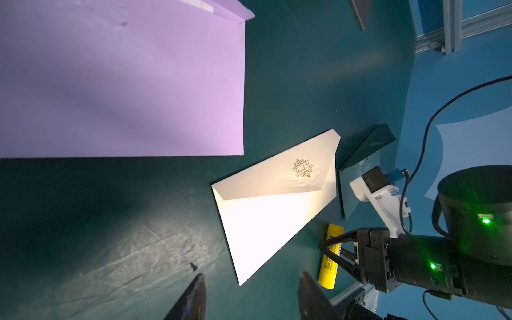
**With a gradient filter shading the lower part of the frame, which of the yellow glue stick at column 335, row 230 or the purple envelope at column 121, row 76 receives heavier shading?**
The yellow glue stick.

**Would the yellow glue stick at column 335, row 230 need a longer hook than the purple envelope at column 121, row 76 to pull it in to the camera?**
Yes.

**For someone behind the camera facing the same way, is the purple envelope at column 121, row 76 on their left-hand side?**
Yes.

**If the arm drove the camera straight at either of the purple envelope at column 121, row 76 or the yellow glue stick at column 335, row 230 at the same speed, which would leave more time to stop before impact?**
The yellow glue stick.

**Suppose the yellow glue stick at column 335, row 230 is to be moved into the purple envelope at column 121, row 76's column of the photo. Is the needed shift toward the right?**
No.

